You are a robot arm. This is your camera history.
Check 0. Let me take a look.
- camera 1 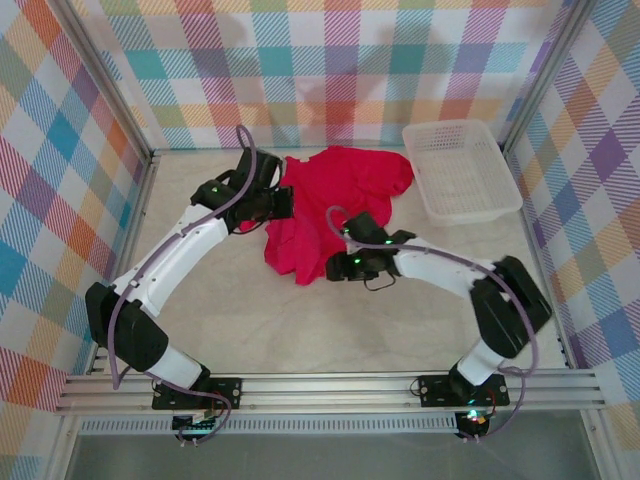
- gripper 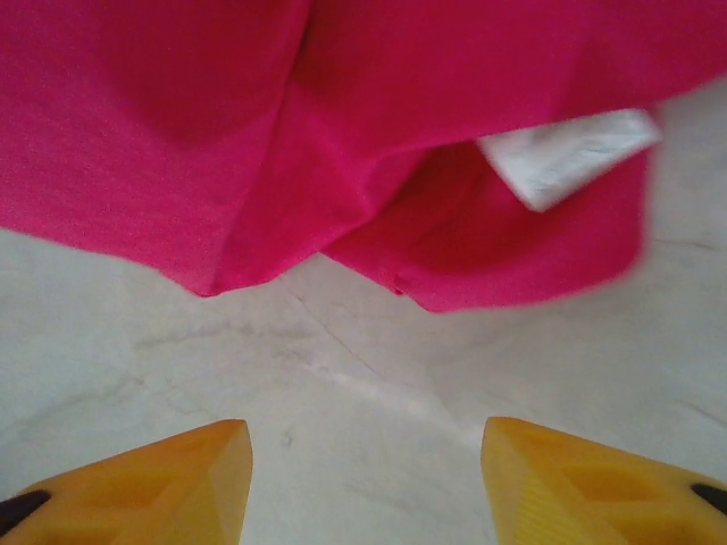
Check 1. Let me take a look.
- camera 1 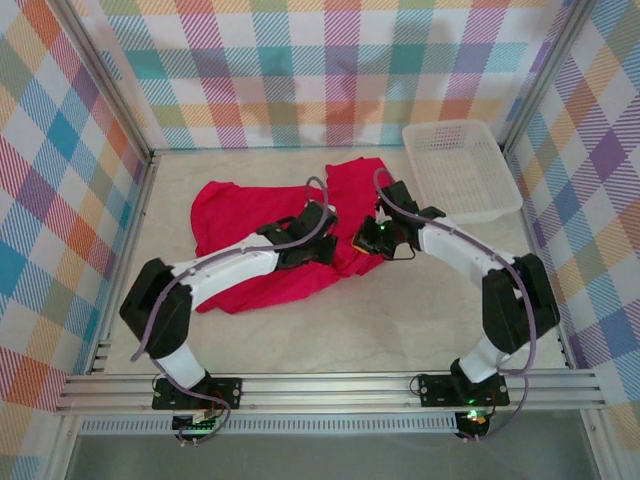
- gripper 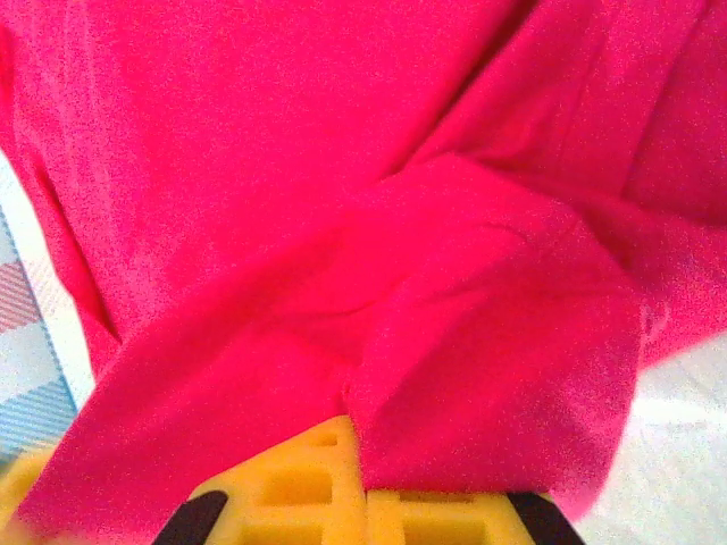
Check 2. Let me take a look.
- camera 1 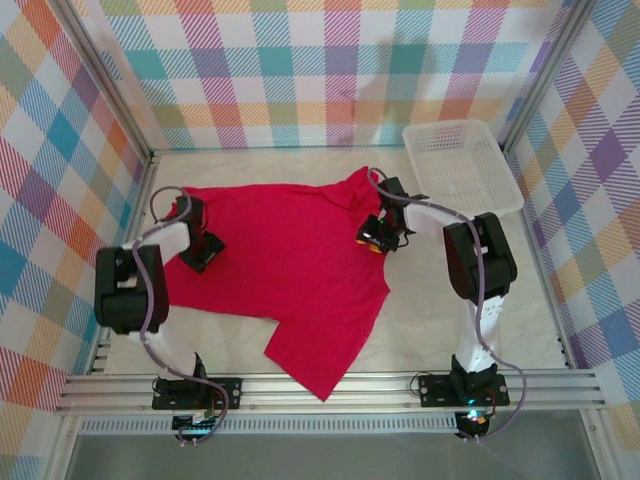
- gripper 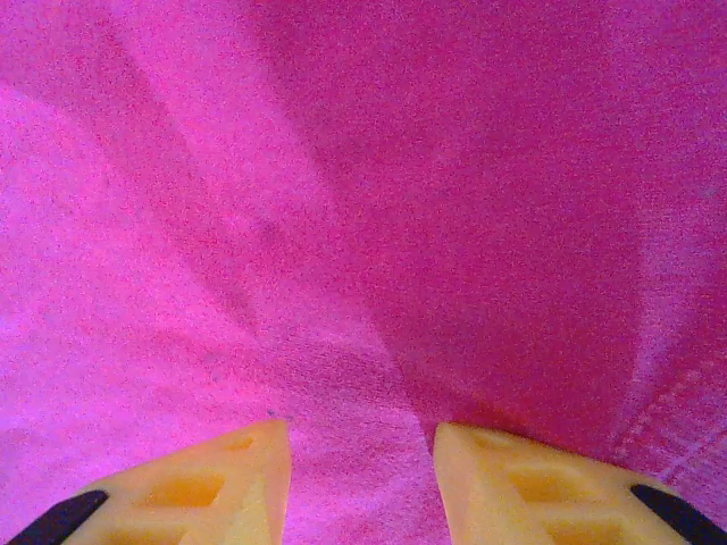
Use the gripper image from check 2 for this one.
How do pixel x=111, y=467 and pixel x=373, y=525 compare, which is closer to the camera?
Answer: pixel x=373, y=525
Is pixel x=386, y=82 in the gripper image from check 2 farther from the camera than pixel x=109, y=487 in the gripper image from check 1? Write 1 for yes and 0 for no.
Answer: 0
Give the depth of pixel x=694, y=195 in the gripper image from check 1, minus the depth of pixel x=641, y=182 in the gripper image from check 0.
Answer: 2.3 cm
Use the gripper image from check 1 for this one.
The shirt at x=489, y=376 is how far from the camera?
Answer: 8.4 cm
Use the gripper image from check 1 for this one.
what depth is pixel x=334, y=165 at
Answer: 20.0 cm
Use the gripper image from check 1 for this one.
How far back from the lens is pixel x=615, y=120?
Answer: 13.0 cm
